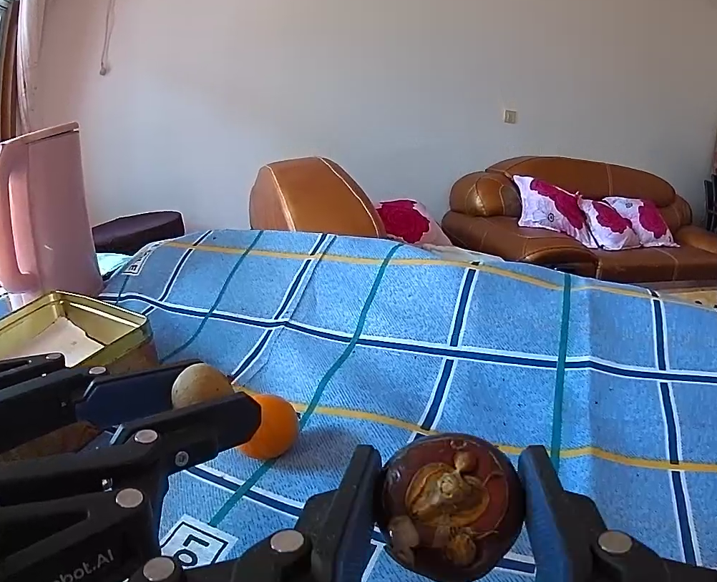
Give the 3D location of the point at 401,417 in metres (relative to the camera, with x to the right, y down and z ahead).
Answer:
(0.026, 0.077, 0.261)

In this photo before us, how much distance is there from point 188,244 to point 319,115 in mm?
2173

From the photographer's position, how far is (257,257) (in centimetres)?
43.6

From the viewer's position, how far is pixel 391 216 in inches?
79.43

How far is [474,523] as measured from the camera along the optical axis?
0.290ft

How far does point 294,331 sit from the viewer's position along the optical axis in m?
0.359

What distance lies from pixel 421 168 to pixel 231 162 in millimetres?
1152

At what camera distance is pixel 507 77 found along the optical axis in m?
2.546

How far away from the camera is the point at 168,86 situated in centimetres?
215.3

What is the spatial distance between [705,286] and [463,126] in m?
1.894

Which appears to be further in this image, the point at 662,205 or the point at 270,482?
the point at 662,205

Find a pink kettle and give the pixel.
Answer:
(41, 210)

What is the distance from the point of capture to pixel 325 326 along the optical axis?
14.10 inches

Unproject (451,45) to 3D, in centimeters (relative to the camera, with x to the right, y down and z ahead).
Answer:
(50.2, -156.2, 241.3)

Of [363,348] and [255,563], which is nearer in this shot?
[255,563]

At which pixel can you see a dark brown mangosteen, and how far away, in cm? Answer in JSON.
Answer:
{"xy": [453, 508], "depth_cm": 9.0}

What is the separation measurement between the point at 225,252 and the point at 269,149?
216.0 centimetres

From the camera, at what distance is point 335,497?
0.296ft

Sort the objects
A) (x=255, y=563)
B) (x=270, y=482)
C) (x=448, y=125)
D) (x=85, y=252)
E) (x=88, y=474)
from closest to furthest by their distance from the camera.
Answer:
(x=255, y=563), (x=88, y=474), (x=270, y=482), (x=85, y=252), (x=448, y=125)
